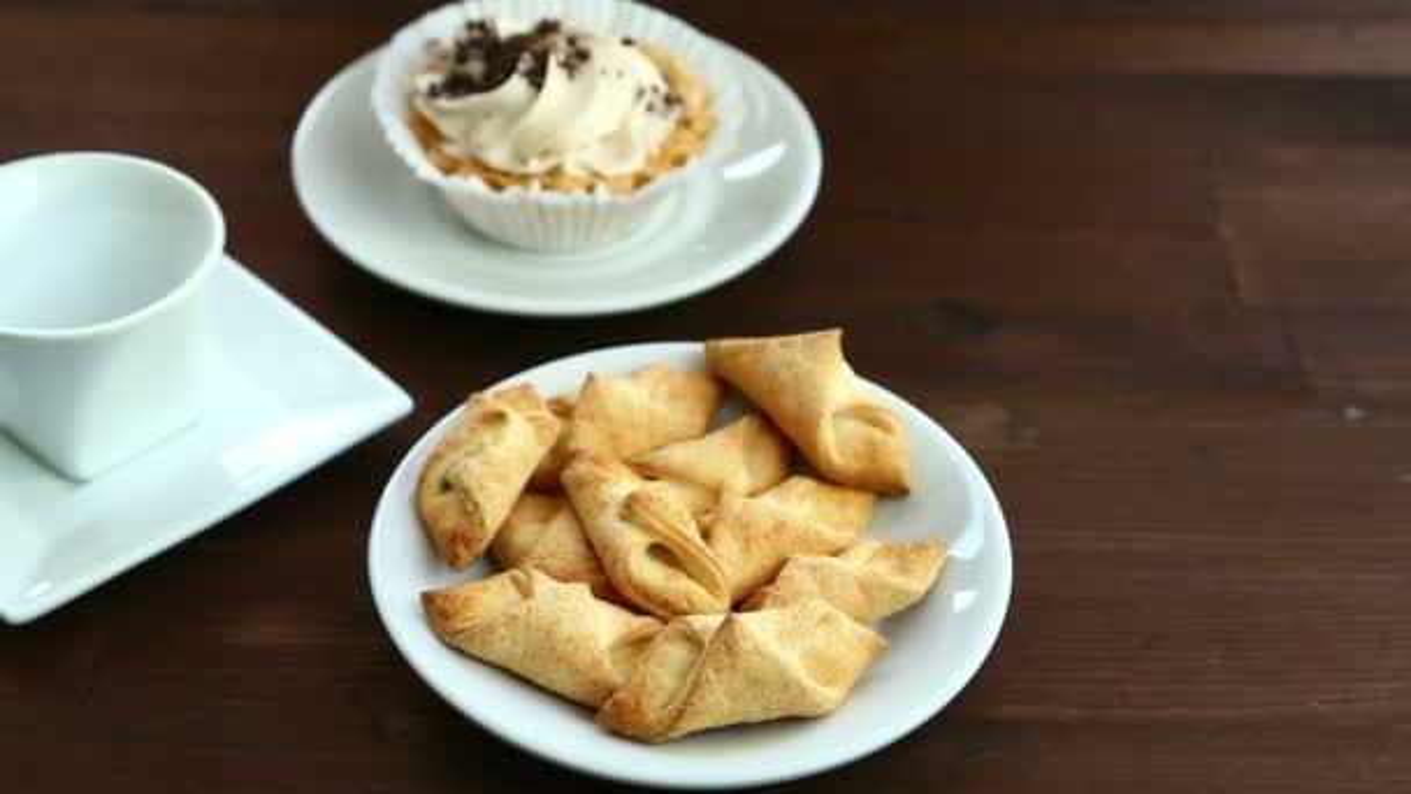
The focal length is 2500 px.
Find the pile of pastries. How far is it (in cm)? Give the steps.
Pixel: (676, 539)
Opposite edges: (439, 549), (941, 544)
Span in pixels = √((941 - 439)² + (549 - 544)²) = 502 px
True span ≈ 12.3 cm
Distance = focal length · true span / span in pixels = 2500 · 12.3 / 502 = 61.3 cm
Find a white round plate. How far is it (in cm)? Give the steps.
Pixel: (558, 284)
Opposite edges: (307, 214), (808, 205)
Span in pixels = √((808 - 307)² + (214 - 205)²) = 501 px
True span ≈ 15.4 cm
Distance = focal length · true span / span in pixels = 2500 · 15.4 / 501 = 76.8 cm
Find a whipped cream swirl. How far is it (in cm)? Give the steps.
Pixel: (546, 98)
Opposite edges: (416, 82), (676, 117)
Span in pixels = √((676 - 416)² + (117 - 82)²) = 262 px
True span ≈ 8.0 cm
Distance = focal length · true span / span in pixels = 2500 · 8.0 / 262 = 76.3 cm
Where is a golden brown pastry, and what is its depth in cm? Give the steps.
Pixel: (741, 672)
Opposite edges: (599, 711), (880, 637)
Span in pixels = √((880 - 599)² + (711 - 637)²) = 291 px
True span ≈ 6.7 cm
Distance = focal length · true span / span in pixels = 2500 · 6.7 / 291 = 57.6 cm
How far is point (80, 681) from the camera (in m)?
0.611
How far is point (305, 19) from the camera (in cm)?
87.5
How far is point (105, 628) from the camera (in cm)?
62.4
